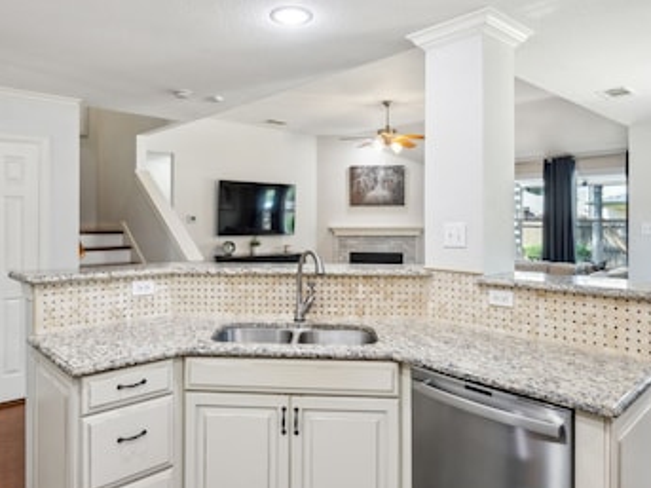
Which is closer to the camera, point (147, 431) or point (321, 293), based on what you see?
point (147, 431)

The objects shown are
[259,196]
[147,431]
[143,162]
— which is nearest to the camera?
[147,431]

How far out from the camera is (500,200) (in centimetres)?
245

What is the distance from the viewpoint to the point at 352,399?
1981 millimetres

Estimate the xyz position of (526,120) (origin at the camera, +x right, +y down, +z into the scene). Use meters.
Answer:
(2.31, -1.44, 5.90)

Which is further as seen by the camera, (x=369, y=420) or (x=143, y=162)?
(x=143, y=162)

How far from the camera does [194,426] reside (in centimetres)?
201

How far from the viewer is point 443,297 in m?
2.51

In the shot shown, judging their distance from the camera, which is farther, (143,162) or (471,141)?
(143,162)

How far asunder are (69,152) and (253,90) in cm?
154

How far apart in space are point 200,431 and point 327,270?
94 cm

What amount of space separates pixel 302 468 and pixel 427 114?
1.76 metres

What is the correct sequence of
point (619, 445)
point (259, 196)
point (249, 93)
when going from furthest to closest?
1. point (259, 196)
2. point (249, 93)
3. point (619, 445)

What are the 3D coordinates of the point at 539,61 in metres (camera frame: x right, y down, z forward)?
(1.26, -1.09, 3.01)

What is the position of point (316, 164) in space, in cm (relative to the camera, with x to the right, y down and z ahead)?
(-16, -117, 727)

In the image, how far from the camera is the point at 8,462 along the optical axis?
2.78 metres

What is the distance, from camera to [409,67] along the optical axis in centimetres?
386

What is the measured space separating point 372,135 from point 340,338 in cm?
496

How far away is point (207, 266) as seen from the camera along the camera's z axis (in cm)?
265

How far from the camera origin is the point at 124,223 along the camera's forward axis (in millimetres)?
5552

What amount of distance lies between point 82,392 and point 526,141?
580 cm

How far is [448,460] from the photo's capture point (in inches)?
72.3

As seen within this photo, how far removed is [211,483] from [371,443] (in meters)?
0.66
